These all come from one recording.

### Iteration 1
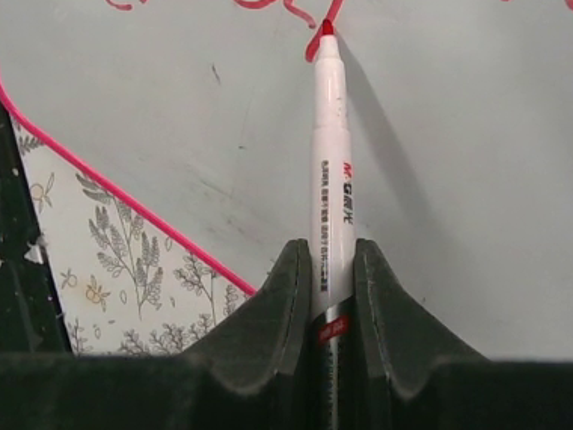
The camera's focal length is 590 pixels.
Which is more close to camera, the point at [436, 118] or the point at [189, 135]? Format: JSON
{"result": "point at [436, 118]"}
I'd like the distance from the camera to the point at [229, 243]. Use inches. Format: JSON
{"result_in": 10.0}
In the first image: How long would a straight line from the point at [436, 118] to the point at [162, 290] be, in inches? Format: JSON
{"result_in": 7.9}
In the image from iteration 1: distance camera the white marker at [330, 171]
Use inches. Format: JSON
{"result_in": 5.3}

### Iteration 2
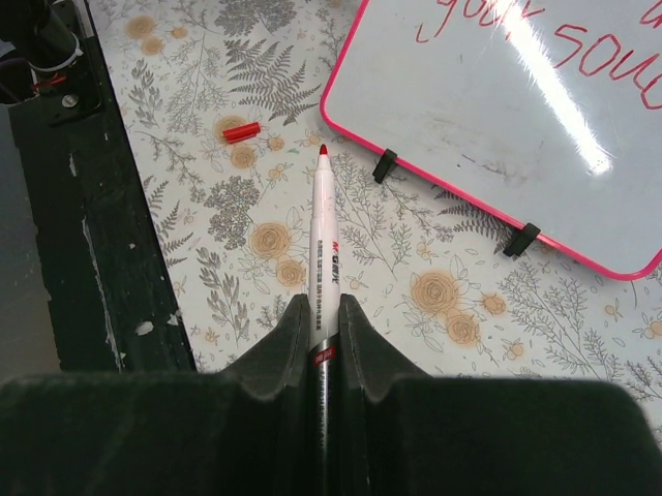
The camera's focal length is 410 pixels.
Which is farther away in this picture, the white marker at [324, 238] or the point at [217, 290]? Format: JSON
{"result": "point at [217, 290]"}
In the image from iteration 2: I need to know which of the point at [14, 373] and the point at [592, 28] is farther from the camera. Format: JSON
{"result": "point at [14, 373]"}
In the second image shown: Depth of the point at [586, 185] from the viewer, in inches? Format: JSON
{"result_in": 13.8}
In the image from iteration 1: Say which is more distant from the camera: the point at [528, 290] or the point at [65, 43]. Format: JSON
{"result": "point at [65, 43]"}
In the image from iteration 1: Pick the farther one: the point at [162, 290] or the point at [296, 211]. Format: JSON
{"result": "point at [162, 290]"}
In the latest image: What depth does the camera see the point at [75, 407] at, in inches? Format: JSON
{"result_in": 1.4}
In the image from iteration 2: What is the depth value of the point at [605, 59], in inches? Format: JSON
{"result_in": 13.0}
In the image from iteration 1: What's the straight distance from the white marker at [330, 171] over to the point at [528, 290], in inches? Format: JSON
{"result_in": 3.0}
